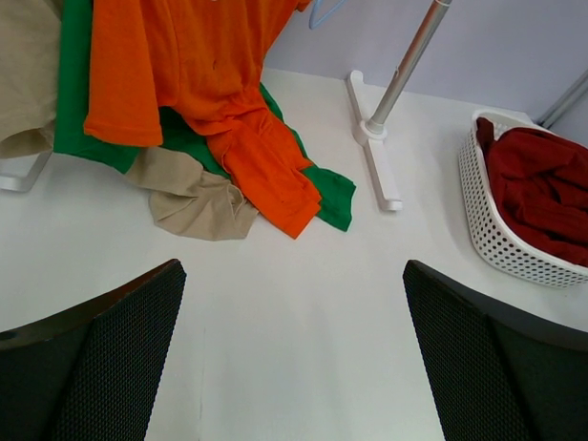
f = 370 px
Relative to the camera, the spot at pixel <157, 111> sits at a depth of 36.7 cm.
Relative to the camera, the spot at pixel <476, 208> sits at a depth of 59.0 cm.
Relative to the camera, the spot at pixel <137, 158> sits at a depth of 46.4 cm.
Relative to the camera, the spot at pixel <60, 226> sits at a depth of 43.8 cm.
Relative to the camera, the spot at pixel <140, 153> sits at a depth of 46.5 cm.
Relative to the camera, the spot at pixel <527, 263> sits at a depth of 53.3 cm.
